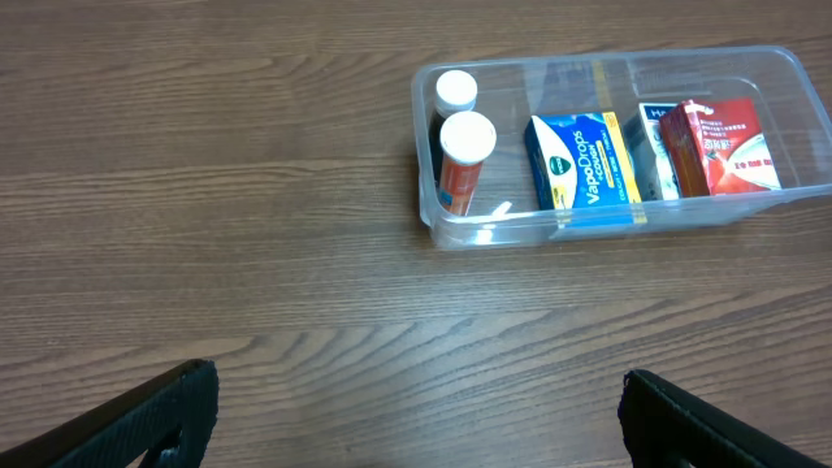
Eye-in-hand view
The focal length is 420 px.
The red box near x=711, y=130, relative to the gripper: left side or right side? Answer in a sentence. In the photo, the red box is found to the right of the gripper.
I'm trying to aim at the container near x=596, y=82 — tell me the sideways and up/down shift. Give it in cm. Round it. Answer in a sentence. Along its own axes, the gripper should go toward the container near x=596, y=82 by 15 centimeters right and 3 centimeters up.
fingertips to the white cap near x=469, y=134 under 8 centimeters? No
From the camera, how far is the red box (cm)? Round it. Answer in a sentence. The red box appears at a camera distance of 34 centimeters.
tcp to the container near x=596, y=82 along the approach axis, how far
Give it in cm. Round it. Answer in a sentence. The axial distance from the jaws to the container near x=596, y=82 is 31 centimeters.
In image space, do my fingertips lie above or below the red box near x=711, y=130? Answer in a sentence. In the picture, the fingertips are below the red box near x=711, y=130.
